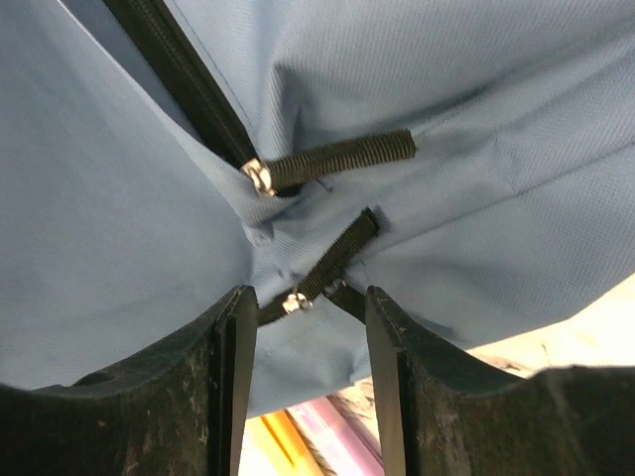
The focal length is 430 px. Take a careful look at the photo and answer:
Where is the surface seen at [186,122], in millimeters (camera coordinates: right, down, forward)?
(-50, -44, 163)

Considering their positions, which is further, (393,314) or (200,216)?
(200,216)

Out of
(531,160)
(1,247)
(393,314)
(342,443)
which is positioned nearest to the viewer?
(393,314)

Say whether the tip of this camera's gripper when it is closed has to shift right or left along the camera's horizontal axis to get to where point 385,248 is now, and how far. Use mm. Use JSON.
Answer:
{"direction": "right", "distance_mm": 29}

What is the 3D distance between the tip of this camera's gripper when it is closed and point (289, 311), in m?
0.04

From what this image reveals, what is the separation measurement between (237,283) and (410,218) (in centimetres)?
9.1

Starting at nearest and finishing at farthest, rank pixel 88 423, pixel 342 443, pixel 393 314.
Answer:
pixel 88 423, pixel 393 314, pixel 342 443

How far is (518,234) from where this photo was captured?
0.14m

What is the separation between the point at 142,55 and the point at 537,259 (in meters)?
0.16

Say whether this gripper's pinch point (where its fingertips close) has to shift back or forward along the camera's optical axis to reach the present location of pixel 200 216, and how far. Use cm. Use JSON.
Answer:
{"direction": "forward", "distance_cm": 4.6}

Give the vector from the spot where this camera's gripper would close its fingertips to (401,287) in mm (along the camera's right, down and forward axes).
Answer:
(35, -1, 19)

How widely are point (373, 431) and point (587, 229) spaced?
15.8 cm

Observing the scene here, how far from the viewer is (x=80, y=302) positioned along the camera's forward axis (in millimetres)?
182

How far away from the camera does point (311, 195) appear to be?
0.17 metres

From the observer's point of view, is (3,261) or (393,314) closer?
(393,314)

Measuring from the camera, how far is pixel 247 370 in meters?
0.13

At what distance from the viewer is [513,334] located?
15.7 centimetres

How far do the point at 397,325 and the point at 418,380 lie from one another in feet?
0.11

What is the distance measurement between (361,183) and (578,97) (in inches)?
2.89

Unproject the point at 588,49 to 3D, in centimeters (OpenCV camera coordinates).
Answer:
(7.5, -5.2, 11.6)

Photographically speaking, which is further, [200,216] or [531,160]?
[200,216]

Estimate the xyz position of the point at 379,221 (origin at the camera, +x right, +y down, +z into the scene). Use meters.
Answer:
(0.023, -0.006, 0.157)

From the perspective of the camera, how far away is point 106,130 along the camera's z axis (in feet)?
0.60

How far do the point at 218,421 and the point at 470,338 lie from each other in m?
0.11

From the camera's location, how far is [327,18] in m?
0.11

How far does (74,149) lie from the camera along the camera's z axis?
17.9 cm

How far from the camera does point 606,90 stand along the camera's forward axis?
0.407ft
